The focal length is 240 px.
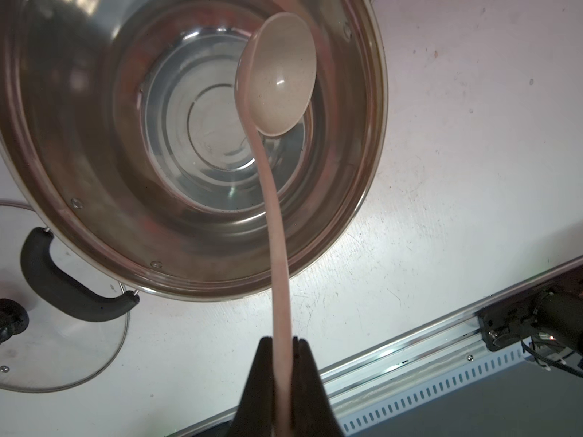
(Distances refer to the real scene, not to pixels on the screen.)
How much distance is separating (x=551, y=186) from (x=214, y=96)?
457 mm

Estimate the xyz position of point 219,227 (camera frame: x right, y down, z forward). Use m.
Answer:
(-0.084, 0.009, 0.282)

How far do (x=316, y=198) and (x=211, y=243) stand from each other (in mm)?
118

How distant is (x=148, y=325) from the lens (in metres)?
0.333

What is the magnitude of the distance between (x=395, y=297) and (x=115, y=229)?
35.5cm

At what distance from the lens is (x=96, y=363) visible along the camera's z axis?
33.5 centimetres

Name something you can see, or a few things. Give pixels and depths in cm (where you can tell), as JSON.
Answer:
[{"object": "glass lid", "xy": [29, 321]}, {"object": "cream spoon", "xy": [282, 75], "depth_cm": 22.5}]

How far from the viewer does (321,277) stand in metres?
0.343

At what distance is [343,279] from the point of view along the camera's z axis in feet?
1.141

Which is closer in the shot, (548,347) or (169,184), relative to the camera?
(169,184)

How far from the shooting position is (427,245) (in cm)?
34.8

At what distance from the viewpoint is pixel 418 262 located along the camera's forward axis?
353 mm

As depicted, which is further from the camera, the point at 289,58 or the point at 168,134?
the point at 168,134

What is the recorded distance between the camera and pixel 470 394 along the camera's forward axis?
41.0cm

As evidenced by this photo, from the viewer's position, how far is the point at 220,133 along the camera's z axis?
0.928 feet

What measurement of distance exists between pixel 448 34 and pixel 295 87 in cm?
19.8

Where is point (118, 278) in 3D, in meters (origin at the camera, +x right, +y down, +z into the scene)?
(-0.130, 0.042, 0.182)

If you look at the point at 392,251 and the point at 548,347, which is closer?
the point at 392,251
